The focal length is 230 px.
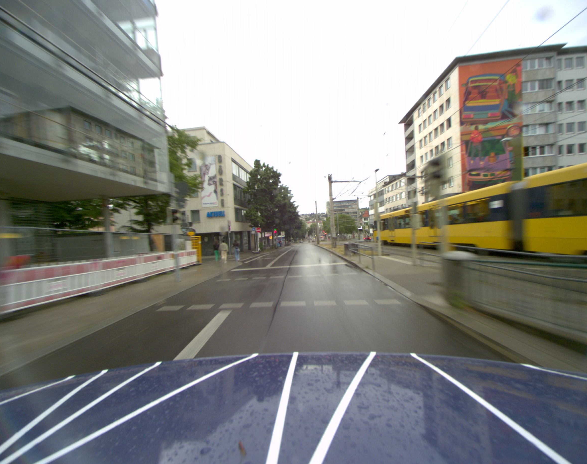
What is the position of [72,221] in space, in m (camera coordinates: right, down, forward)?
(-18.73, -0.89, 19.65)

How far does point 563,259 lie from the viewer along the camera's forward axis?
7.78 m

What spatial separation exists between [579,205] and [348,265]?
927cm

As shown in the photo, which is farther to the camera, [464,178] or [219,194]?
[464,178]

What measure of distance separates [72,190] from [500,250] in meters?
20.6

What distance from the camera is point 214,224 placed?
27.6m

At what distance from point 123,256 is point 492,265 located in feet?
80.1

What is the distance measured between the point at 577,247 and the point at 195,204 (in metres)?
29.7

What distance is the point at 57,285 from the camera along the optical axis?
22.3 ft

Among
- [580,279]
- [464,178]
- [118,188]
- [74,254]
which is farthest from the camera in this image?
[464,178]

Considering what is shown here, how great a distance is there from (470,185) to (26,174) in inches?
1578

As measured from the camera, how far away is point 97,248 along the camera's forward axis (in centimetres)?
1733

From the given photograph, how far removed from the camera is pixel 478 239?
11480mm

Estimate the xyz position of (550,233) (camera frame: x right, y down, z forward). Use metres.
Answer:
(9.29, 0.05, 8.14)

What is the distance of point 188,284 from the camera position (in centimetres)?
907

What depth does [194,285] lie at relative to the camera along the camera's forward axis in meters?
8.80

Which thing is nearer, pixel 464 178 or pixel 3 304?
pixel 3 304

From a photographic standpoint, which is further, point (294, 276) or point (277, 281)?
point (294, 276)

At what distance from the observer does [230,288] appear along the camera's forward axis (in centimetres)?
777

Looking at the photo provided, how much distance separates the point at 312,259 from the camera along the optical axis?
1756cm

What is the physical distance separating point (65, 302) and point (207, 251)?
23759mm

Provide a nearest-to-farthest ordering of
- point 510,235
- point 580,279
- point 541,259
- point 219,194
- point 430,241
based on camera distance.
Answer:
point 580,279 < point 541,259 < point 510,235 < point 430,241 < point 219,194

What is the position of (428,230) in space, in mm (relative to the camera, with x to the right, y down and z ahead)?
(9484, -102, 15977)
